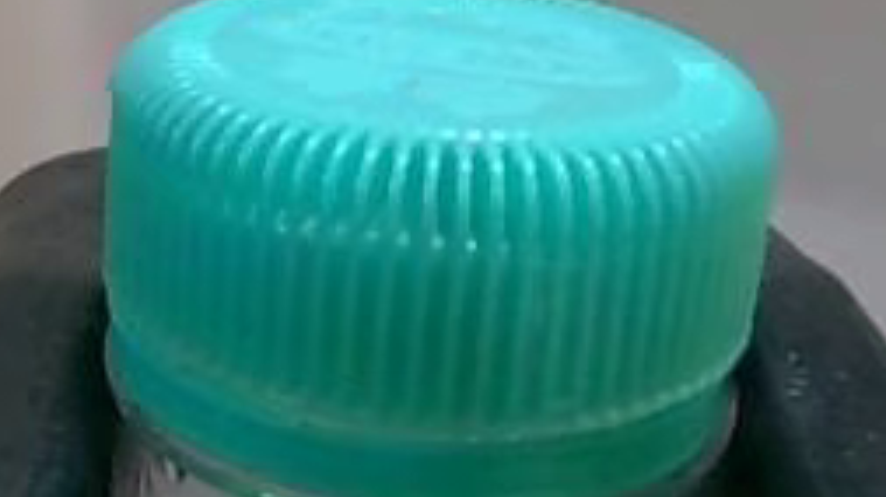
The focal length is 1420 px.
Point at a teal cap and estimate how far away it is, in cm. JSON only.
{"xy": [435, 215], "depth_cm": 5.7}
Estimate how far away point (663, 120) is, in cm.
6.4
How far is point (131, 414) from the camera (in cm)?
6.8
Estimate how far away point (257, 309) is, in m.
0.06
